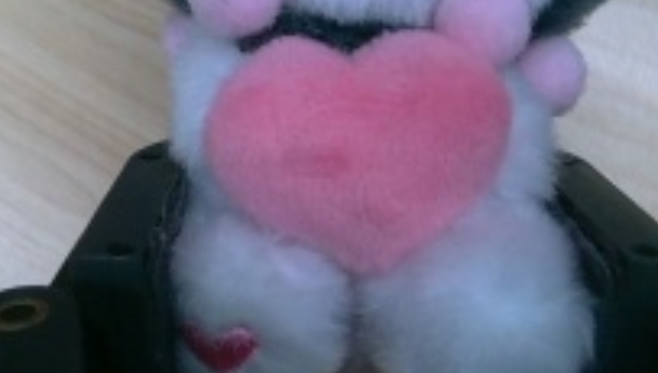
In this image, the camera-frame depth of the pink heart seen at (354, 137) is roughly 6.2 centimetres.
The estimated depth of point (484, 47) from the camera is 6.4 centimetres.
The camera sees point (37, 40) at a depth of 18.7 centimetres.
